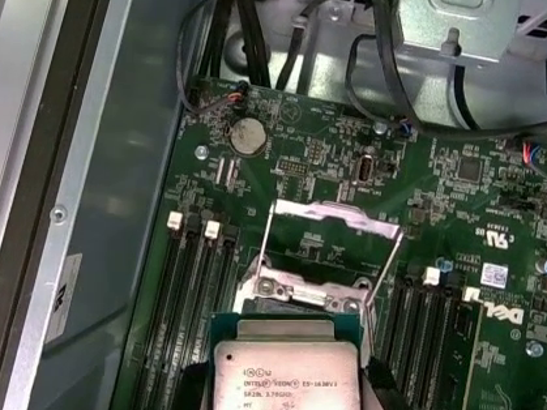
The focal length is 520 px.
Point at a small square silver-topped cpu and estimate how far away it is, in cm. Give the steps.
Pixel: (286, 400)
Endpoints: (214, 398), (359, 398)
Apparent size = 359 - 214 = 145 px
Actual size ~ 4.1 cm
Depth = focal length * actual size / apparent size = 520 * 4.1 / 145 = 14.7 cm
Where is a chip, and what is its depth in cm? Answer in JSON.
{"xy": [469, 171], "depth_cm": 28.3}
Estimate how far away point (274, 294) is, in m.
0.269
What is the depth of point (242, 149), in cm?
28.7
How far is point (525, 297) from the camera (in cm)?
27.4
